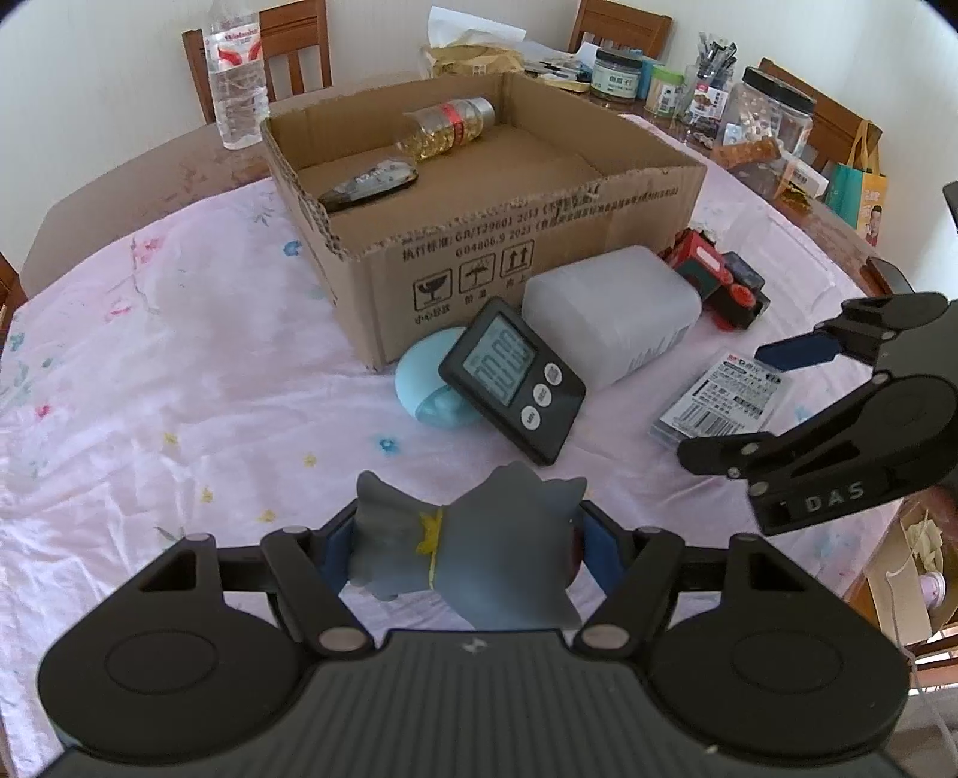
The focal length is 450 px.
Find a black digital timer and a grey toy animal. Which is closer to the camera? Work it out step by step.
Black digital timer: at (500, 365), depth ≈ 19.4 cm
Grey toy animal: at (497, 549), depth ≈ 11.8 cm
Comparison: 11.8 < 19.4
Answer: grey toy animal
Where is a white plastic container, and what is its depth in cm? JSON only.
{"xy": [610, 312], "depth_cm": 20.2}
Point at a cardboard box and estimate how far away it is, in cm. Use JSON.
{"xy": [414, 255], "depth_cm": 17.6}
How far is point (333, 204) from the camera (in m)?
0.278
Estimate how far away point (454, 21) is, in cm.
41.5
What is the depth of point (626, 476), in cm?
19.8
